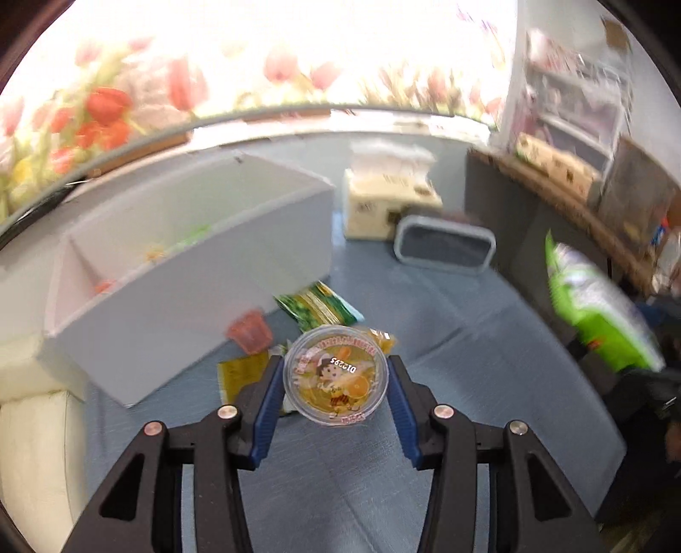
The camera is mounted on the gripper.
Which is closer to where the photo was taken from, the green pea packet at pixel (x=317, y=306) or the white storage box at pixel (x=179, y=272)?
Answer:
The white storage box.
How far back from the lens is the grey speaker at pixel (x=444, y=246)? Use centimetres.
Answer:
31.8 centimetres.
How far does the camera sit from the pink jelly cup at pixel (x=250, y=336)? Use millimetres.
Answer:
232 millimetres.
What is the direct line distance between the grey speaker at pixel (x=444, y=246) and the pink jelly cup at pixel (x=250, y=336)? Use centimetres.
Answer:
25.8 centimetres.
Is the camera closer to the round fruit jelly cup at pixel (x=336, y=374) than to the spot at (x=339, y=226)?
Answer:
Yep.
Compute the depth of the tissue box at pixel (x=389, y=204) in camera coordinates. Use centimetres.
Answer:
33.7 centimetres.
